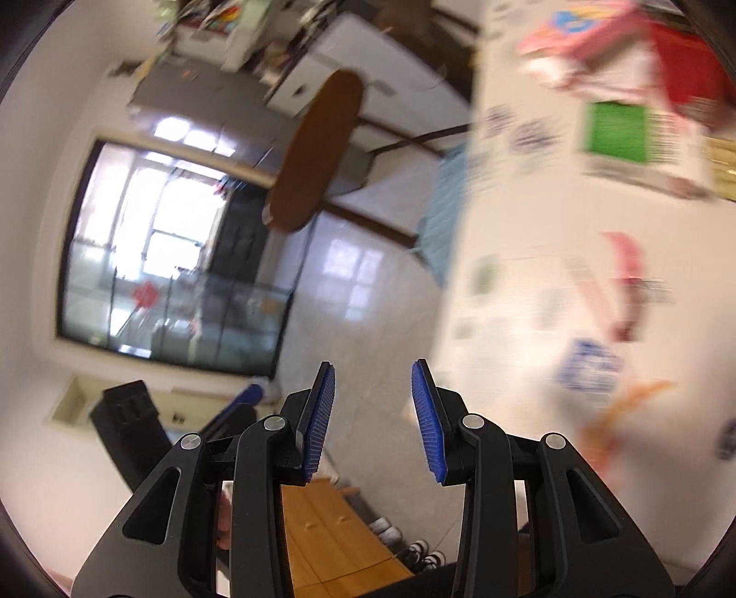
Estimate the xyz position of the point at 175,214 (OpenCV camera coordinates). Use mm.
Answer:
(-2565, -1118, 2904)

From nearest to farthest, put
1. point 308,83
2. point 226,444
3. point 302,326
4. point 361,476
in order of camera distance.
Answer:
point 226,444
point 308,83
point 361,476
point 302,326

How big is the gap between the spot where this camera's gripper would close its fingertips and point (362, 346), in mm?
1435

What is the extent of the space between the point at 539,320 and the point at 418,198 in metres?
1.366

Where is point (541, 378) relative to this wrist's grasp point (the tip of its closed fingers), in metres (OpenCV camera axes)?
(0.123, 0.021, 0.045)

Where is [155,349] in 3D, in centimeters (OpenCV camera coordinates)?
(-195.2, 44.1, 196.0)

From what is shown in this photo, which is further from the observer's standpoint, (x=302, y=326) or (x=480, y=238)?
(x=302, y=326)

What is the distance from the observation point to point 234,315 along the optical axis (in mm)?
2377

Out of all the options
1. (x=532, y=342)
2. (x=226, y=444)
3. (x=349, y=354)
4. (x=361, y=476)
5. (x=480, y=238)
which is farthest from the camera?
(x=349, y=354)

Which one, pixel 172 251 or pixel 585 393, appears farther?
pixel 172 251

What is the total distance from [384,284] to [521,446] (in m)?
1.436

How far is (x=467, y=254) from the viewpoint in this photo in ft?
0.832

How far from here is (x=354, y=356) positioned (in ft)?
5.180

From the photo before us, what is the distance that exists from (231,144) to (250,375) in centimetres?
201.4

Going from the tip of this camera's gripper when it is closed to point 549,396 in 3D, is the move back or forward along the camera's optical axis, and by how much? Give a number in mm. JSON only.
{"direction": "forward", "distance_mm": 37}

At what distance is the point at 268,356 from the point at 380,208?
174.7cm

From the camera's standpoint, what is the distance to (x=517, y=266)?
0.687ft

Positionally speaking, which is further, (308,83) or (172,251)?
(172,251)

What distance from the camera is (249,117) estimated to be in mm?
1324

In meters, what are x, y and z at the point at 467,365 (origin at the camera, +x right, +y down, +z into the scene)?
(0.082, 0.056, 0.231)

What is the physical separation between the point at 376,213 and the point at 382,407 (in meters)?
1.139

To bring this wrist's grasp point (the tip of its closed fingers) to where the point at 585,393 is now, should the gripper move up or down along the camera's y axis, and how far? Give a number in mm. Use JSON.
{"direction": "down", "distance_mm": 27}

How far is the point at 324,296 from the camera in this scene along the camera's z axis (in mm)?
2022

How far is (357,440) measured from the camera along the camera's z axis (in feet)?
4.624

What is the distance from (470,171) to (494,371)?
0.203 m

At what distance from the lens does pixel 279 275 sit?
2939 mm

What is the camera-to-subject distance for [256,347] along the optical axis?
8.174ft
